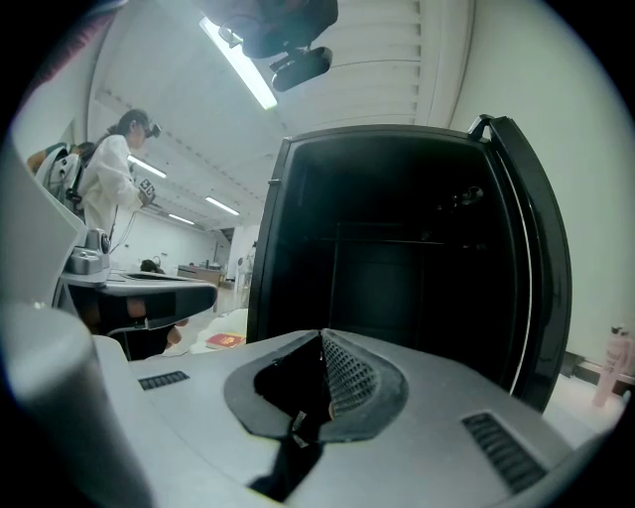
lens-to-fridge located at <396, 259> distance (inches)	17.4
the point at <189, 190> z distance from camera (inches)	137.0
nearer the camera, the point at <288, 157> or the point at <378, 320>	point at <288, 157>
